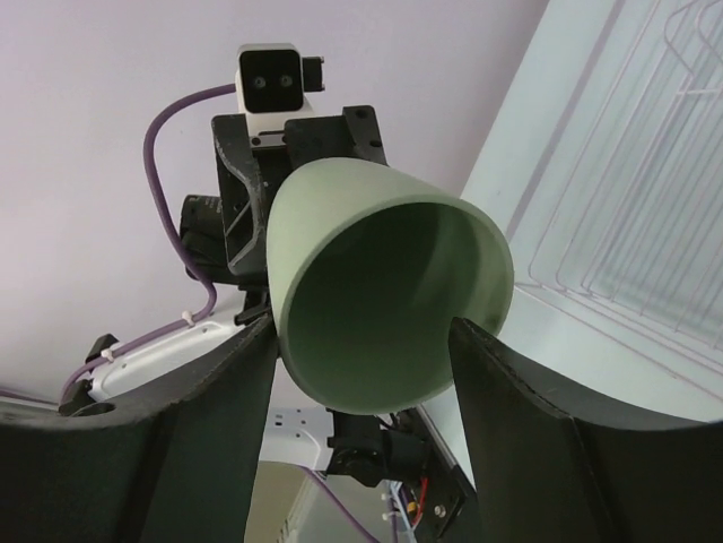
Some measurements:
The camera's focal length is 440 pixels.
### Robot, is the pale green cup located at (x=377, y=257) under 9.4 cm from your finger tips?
Yes

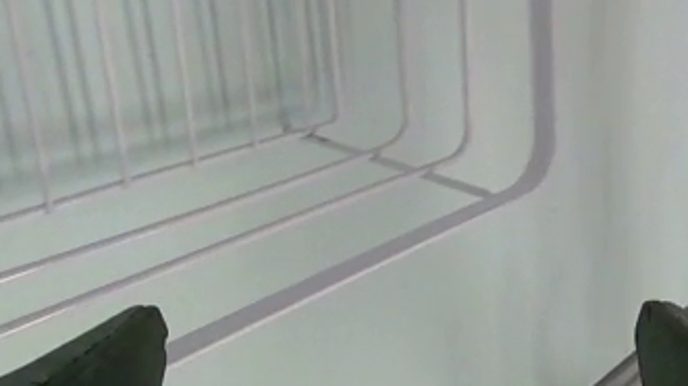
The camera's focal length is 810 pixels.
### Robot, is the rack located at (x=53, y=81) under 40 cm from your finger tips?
Yes

